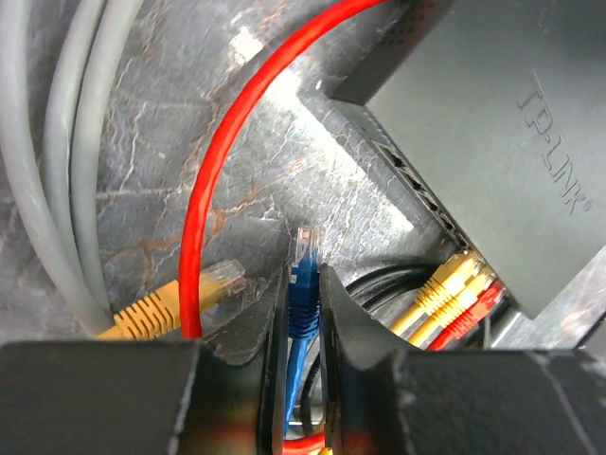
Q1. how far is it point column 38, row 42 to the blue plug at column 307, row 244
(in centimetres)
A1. 10.0 cm

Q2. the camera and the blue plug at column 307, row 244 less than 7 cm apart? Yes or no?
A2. No

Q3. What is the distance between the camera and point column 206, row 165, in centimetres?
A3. 10.6 cm

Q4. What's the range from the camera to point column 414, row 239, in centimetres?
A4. 17.8 cm

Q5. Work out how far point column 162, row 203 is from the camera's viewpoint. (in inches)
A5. 4.9 in

